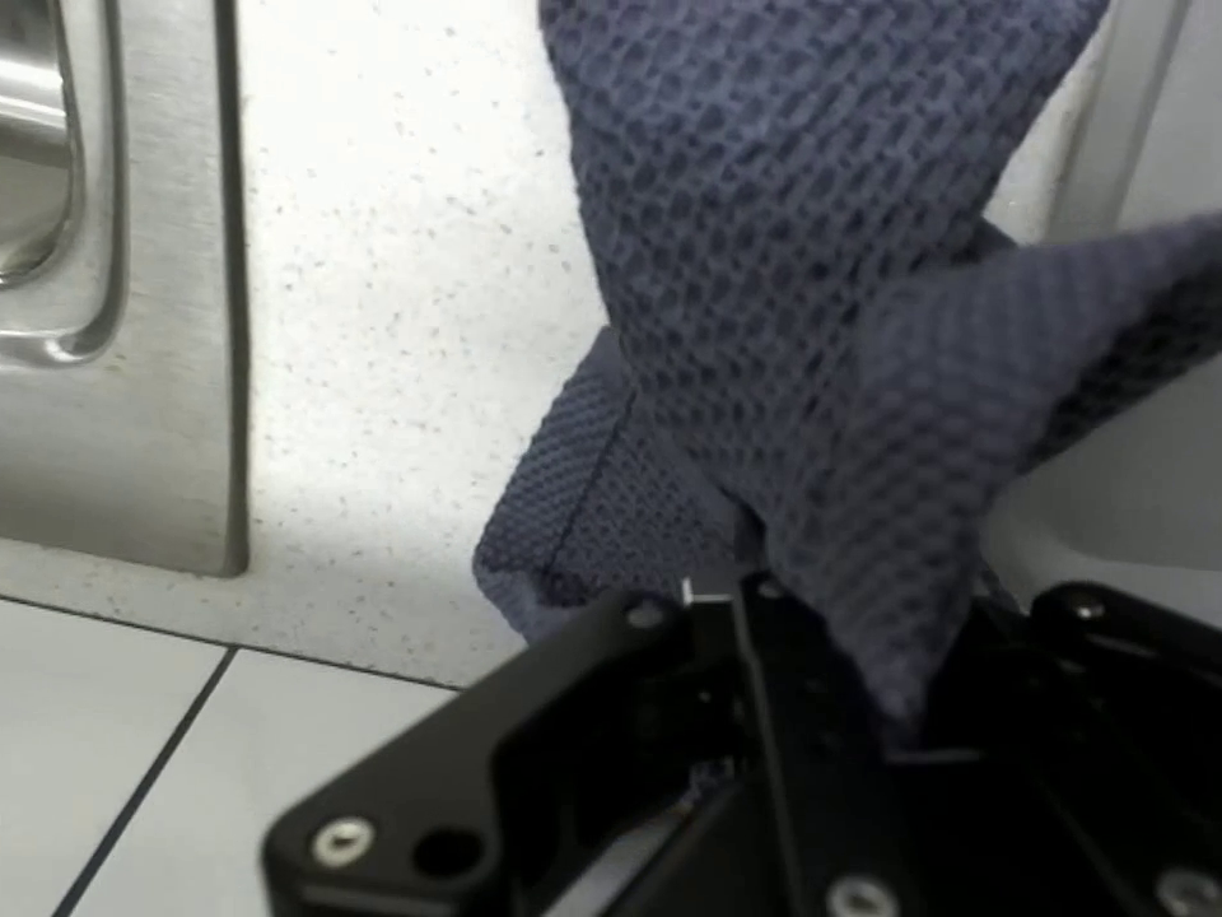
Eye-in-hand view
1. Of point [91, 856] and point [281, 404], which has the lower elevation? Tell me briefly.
Of point [91, 856] and point [281, 404], point [281, 404] is lower.
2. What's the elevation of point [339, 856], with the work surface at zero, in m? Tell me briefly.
Point [339, 856] is 0.203 metres above the work surface.
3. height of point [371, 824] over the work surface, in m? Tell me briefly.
Relative to the work surface, the height of point [371, 824] is 0.199 metres.
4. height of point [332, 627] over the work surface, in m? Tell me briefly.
Measured up from the work surface, point [332, 627] is at 0.000 metres.
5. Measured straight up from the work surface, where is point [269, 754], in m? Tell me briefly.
Relative to the work surface, the height of point [269, 754] is 0.045 metres.
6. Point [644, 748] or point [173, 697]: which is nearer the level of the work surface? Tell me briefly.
Of point [644, 748] and point [173, 697], point [173, 697] is lower.
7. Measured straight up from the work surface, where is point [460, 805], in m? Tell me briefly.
Measured up from the work surface, point [460, 805] is at 0.196 metres.
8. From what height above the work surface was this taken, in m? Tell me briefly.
The lens's height over the work surface is 0.250 metres.
